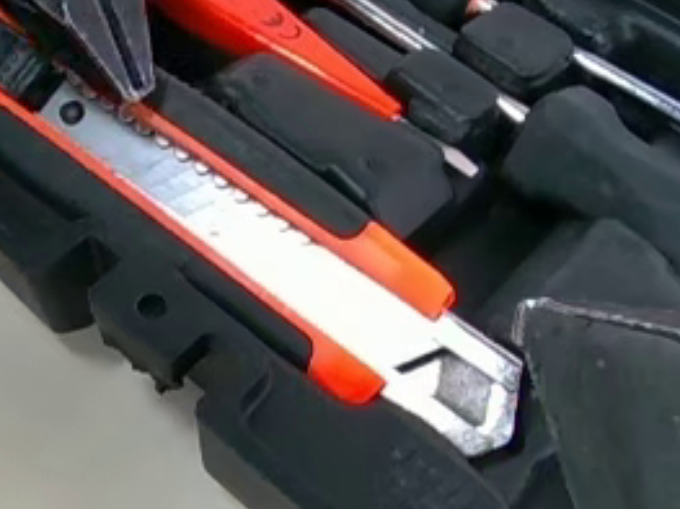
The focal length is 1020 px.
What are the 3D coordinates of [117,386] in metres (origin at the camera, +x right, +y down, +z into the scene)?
(-0.041, 0.025, 0.188)

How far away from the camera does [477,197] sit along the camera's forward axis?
0.672 feet

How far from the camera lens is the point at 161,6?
0.730 feet

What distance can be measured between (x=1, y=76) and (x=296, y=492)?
0.10 metres

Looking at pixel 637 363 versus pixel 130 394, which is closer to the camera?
pixel 637 363

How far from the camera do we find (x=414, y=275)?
182mm

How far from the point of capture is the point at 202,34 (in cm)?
21.9

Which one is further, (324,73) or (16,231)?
(324,73)

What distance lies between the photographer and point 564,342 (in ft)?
0.34

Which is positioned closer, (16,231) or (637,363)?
(637,363)

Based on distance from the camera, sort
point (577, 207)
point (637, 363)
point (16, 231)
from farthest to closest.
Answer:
point (577, 207) > point (16, 231) > point (637, 363)

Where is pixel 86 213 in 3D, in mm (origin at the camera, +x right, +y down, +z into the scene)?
(-46, -8, 183)

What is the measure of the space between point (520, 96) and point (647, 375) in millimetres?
136

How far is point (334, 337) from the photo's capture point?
17.5 centimetres

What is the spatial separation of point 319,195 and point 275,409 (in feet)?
0.14

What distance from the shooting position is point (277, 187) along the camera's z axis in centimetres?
18.7

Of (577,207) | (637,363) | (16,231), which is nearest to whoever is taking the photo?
(637,363)

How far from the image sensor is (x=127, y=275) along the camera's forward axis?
170mm

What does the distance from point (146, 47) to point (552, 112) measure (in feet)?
0.26

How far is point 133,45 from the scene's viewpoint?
0.616ft

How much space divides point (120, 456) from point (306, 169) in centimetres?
6.3

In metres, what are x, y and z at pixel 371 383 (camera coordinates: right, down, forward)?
(0.005, 0.021, 0.171)

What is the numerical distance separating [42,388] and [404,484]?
0.230 feet
